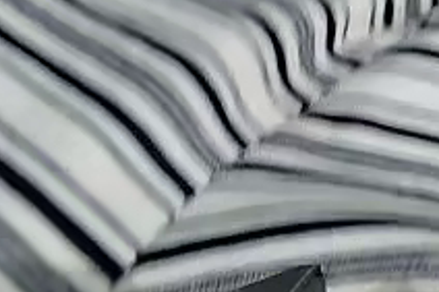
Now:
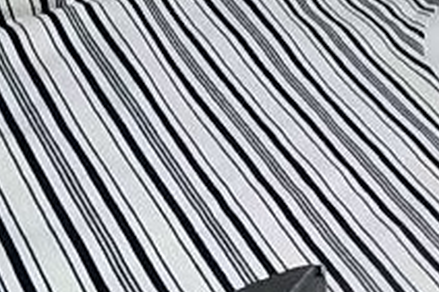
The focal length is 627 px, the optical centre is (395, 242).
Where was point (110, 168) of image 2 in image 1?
out of view
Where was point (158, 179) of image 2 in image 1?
out of view
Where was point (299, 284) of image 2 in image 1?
on the gripper
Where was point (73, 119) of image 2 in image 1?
out of view
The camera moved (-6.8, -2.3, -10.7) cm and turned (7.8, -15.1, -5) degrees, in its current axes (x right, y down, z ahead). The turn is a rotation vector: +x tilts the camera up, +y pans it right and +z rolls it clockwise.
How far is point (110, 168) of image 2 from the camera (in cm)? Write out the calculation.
In image 1: out of view, so can't triangulate
Estimated depth ≈ 24.4 cm
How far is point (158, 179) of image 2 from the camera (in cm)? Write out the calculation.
In image 1: out of view, so can't triangulate
Estimated depth ≈ 24.4 cm
